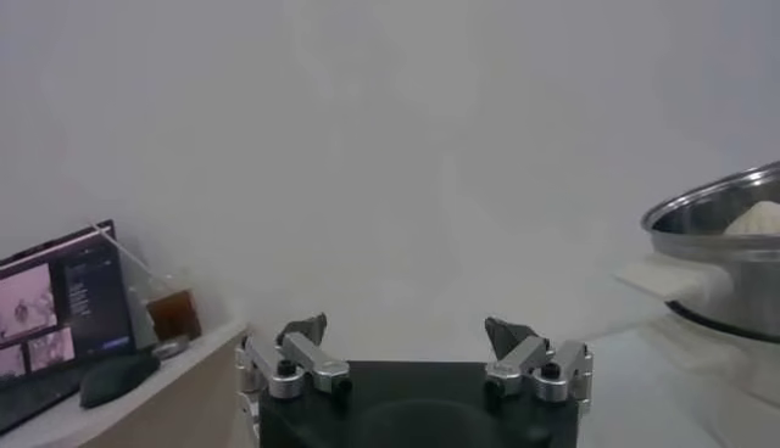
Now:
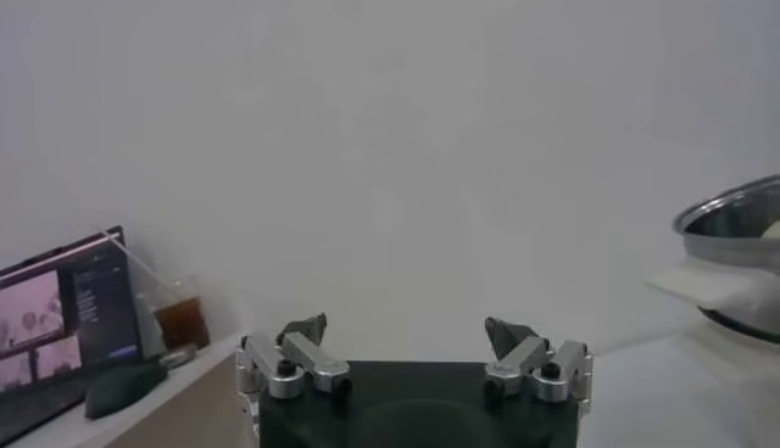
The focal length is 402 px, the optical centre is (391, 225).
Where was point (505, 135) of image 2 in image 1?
[489, 131]
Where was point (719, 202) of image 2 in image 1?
[686, 199]
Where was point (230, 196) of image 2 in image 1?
[221, 190]
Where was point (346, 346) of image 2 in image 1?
[336, 336]
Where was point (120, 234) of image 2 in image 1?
[110, 227]
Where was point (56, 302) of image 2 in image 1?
[48, 295]
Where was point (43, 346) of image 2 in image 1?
[36, 338]
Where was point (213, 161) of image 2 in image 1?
[203, 155]
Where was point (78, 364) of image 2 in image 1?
[71, 356]
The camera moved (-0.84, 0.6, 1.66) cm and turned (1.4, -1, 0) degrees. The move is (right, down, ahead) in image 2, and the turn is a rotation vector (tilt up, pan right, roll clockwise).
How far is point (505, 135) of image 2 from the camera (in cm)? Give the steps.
In image 1: (489, 131)
Lens distortion: small
With the camera's turn undone = (489, 131) rotated by (-1.4, 1, 0) degrees = (496, 141)
Parallax in x = 496 - 505 = -9 px, too small to triangulate
Estimated depth ~ 63.8 cm
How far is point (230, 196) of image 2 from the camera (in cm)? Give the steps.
In image 1: (221, 190)
Lens distortion: small
With the camera's turn undone = (221, 190) rotated by (-1.4, 1, 0) degrees = (230, 200)
Parallax in y = 200 - 196 = 4 px, too small to triangulate
Estimated depth ~ 73.5 cm
